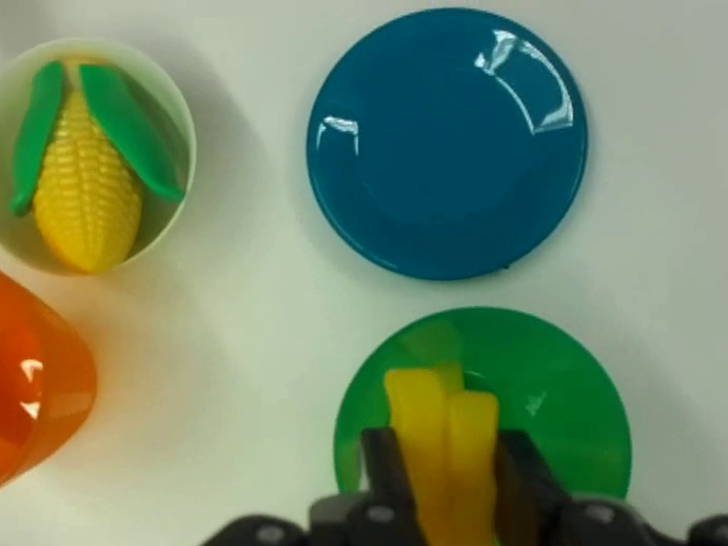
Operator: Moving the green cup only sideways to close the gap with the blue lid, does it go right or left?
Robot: left
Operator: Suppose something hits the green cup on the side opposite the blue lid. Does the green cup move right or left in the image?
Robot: left
